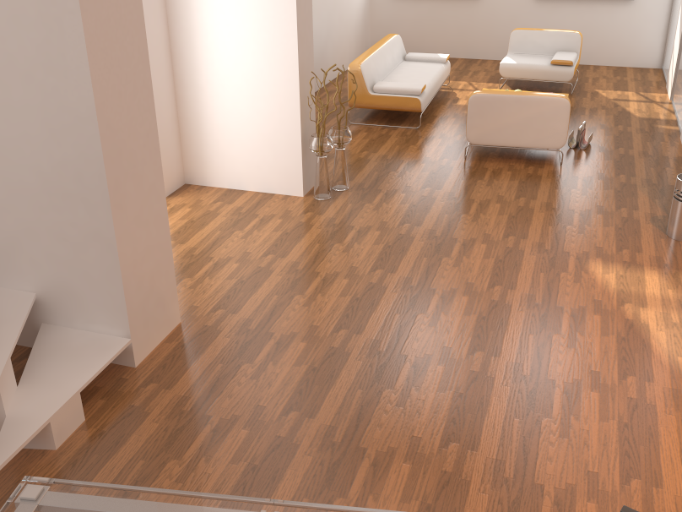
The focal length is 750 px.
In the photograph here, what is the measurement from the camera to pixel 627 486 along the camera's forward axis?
129 inches

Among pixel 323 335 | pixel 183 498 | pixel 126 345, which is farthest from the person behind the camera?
pixel 323 335

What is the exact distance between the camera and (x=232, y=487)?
10.8 ft

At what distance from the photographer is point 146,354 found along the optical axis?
13.8ft

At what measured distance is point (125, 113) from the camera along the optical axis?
3.70 meters

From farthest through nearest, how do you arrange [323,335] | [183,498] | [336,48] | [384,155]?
[336,48], [384,155], [323,335], [183,498]

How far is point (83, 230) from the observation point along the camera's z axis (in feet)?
12.5

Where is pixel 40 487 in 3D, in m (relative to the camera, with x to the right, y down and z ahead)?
(-0.90, 0.69, 2.27)

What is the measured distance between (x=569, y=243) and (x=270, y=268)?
2.17 meters

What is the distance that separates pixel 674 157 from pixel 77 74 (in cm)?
573

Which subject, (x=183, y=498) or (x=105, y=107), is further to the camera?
(x=105, y=107)

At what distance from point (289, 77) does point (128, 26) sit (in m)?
2.37

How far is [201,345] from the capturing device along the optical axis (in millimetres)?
4311

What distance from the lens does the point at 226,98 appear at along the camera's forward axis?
242 inches

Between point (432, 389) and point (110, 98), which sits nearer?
point (110, 98)

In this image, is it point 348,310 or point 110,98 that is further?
point 348,310

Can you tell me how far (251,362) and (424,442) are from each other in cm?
111

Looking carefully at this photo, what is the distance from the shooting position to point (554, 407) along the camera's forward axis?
3759 mm

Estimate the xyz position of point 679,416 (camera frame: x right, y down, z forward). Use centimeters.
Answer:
(166, 79, 368)

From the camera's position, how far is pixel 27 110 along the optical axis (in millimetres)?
3599

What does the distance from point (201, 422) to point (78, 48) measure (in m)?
1.85

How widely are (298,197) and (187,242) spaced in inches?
45.7

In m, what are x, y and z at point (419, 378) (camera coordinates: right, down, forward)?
(0.41, 0.65, 3.99)
